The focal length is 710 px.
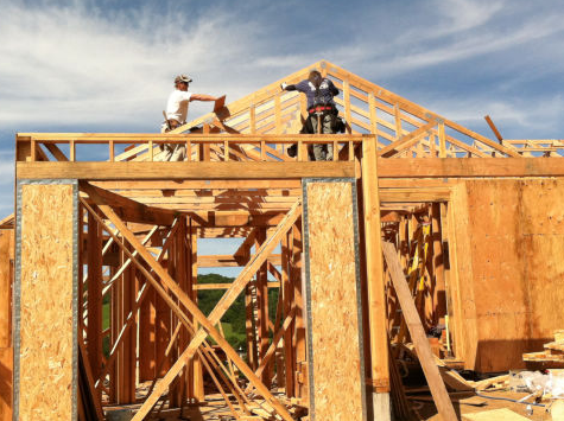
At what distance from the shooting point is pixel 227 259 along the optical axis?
19.7 m

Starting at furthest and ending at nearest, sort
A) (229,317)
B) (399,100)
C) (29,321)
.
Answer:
(229,317), (399,100), (29,321)

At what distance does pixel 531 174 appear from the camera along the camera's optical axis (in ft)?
43.4

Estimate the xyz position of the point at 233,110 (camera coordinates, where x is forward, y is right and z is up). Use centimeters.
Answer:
(1422, -98, 201)

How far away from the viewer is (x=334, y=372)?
9.04m

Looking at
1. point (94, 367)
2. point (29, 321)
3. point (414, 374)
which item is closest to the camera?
point (29, 321)

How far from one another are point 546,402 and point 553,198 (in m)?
4.92

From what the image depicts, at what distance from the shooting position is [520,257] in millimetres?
14041

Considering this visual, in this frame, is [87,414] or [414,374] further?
[414,374]

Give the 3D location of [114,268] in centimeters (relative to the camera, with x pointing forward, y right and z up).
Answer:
(1463, -345, -120)

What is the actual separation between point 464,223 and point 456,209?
445 mm

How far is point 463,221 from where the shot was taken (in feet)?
46.3

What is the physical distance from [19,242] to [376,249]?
4572 millimetres

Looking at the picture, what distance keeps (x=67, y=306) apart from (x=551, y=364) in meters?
8.18

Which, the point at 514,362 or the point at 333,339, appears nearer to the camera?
the point at 333,339

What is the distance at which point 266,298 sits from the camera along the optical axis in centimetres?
1708

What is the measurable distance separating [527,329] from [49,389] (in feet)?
30.5

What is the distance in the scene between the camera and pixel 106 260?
42.7 ft

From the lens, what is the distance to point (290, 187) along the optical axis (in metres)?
10.5

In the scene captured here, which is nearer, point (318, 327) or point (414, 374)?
point (318, 327)

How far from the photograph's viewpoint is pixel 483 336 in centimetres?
1377

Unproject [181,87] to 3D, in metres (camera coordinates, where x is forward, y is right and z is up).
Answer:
(13.34, -1.90, 2.33)

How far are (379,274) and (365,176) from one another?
53.5 inches
